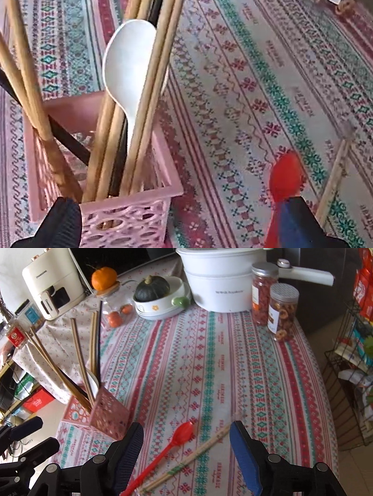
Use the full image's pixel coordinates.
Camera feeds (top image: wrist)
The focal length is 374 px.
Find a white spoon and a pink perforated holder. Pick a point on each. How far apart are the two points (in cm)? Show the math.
White spoon: at (127, 63), depth ≈ 19.2 cm
Pink perforated holder: at (127, 232), depth ≈ 21.8 cm
Gap in the image plane ≈ 10.0 cm
Depth gap = 21.8 - 19.2 = 2.6 cm
Distance = √(gap in the image plane² + depth gap²) = √(10.0² + 2.6²) = 10.3 cm
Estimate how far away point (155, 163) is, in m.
0.21
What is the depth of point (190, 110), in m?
0.35
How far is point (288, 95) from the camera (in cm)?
37.2
